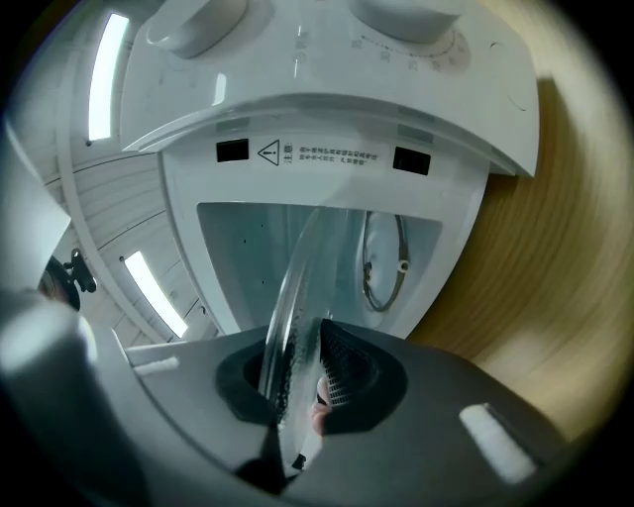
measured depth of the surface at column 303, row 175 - 7.2 centimetres.
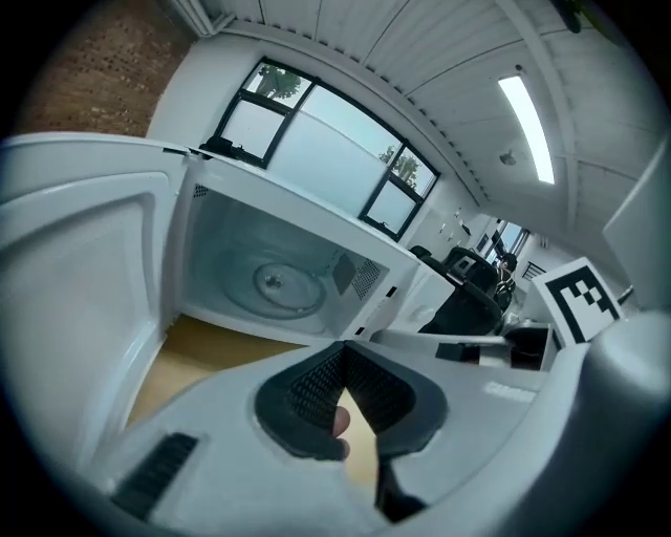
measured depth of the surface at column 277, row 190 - 14.7 centimetres.
